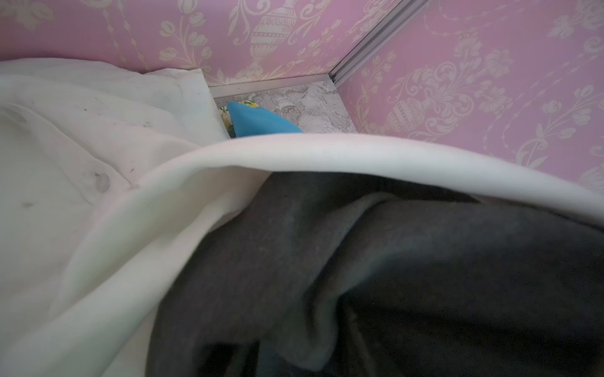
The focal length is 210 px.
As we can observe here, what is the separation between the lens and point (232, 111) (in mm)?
307

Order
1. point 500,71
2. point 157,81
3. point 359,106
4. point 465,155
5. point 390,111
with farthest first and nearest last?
1. point 359,106
2. point 390,111
3. point 500,71
4. point 157,81
5. point 465,155

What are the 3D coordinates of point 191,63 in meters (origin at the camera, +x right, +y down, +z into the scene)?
(-0.164, -0.172, 0.321)

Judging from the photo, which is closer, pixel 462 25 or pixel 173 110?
pixel 173 110

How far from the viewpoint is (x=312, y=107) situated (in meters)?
0.528

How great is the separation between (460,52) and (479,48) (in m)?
0.032

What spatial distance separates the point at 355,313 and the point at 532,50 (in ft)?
1.943

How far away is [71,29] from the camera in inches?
8.00

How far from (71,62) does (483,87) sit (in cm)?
68.3

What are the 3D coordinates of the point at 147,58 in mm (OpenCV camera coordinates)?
(-198, -154, 275)

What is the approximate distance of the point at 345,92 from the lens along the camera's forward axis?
667 mm

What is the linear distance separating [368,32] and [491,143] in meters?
0.382

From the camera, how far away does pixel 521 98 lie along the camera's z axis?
0.427 m

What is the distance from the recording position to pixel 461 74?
0.474 metres

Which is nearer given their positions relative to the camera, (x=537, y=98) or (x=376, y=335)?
(x=376, y=335)

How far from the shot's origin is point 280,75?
1.649 ft

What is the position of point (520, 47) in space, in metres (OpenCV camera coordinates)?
(0.422, -0.247, 0.404)

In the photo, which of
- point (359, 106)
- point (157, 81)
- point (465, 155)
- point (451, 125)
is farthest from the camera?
point (359, 106)

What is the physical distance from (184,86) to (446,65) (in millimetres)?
547

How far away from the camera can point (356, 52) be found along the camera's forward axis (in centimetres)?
57.4

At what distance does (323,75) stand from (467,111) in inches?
14.56

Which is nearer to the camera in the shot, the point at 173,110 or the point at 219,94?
the point at 173,110

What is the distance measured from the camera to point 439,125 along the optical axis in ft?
1.754
